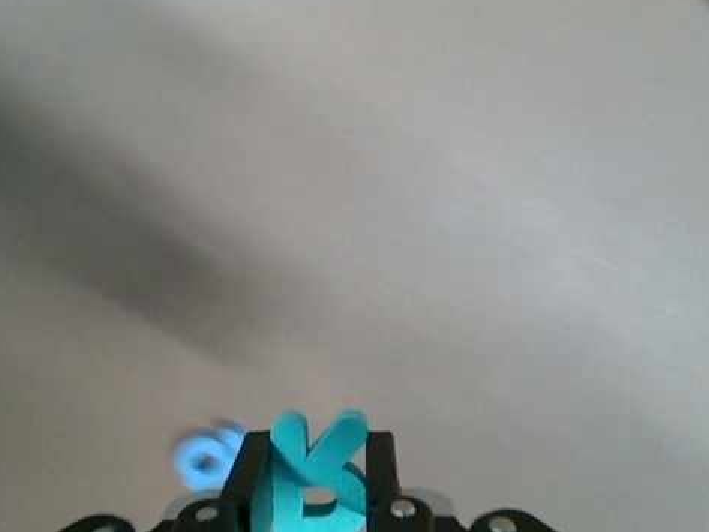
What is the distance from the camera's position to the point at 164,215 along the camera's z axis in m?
0.249

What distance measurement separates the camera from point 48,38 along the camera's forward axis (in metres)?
0.233

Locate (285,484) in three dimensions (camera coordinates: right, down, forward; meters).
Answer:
(-0.018, 0.056, 0.151)

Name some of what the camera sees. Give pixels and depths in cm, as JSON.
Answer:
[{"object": "teal letter", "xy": [309, 478], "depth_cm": 15.1}]

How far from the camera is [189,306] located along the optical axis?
0.845 ft

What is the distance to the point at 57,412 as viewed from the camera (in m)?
0.265

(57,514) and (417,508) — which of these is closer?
(417,508)

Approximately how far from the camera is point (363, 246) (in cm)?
25.6

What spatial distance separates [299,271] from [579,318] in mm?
130

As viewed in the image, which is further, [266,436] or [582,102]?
[582,102]

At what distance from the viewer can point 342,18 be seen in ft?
0.773

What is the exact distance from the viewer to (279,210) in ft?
0.823

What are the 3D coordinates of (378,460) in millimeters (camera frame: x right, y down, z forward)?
(6, 47, 141)

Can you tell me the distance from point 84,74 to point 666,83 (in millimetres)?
247

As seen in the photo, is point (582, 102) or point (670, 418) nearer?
point (582, 102)

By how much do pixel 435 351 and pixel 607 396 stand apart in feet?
0.284

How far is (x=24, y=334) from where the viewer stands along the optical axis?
25.7 cm

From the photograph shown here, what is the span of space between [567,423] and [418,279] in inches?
4.01
